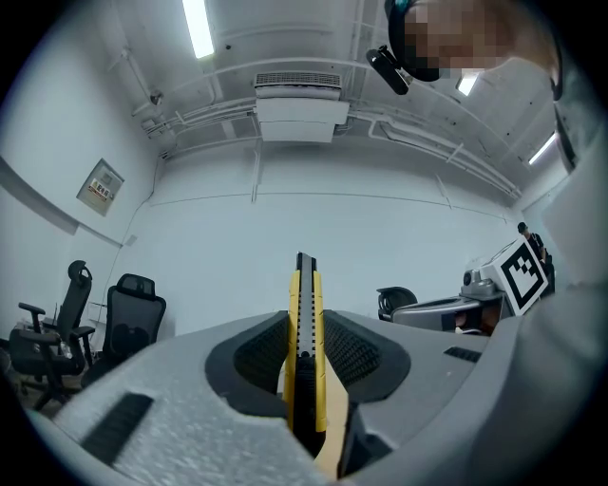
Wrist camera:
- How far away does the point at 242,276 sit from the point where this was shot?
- 44.6 inches
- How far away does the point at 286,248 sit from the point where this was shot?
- 48.5 inches
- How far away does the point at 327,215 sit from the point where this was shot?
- 53.4 inches
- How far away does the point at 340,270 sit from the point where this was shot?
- 45.5 inches
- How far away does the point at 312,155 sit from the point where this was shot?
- 67.5 inches
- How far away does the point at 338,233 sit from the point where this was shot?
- 50.5 inches
